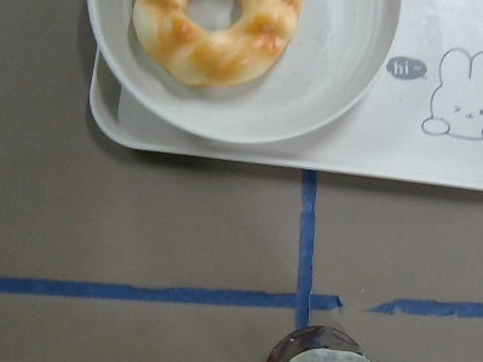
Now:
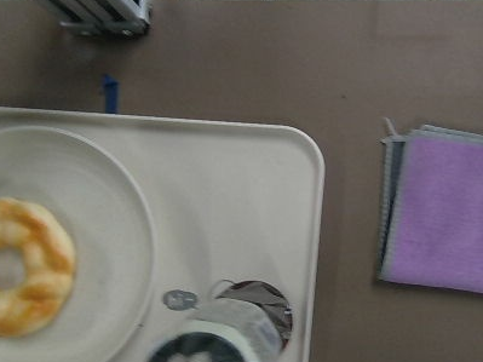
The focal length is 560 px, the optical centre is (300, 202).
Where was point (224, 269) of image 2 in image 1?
[456, 36]
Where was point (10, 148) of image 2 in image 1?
out of view
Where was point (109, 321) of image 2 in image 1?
[330, 81]
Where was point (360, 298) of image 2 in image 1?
out of view
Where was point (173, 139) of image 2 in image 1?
out of view
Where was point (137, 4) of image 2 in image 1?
out of view
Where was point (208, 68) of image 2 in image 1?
out of view
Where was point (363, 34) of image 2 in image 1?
out of view
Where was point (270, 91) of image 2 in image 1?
out of view
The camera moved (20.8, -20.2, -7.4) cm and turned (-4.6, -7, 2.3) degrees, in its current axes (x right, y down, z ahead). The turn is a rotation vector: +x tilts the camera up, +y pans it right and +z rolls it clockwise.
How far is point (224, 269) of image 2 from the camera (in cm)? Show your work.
Same point in image 1: (456, 36)
Lens distortion: small
Corrected for the turn = (456, 36) rotated by (4.6, 7, -2.3) degrees = (530, -31)
Disparity in x = 530 - 224 = 306 px
Pixels from centre = 530 - 300 = 230 px
Depth = (focal length * move right - pixels from centre * move ahead) / disparity = (560 * 20.8 - 230 * (-7.4)) / 306 = (11648 - (-1702)) / 306 = 13350 / 306 = 43.6 cm
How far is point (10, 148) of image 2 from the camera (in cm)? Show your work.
Same point in image 1: out of view, so can't triangulate
Depth ≈ 43.0 cm
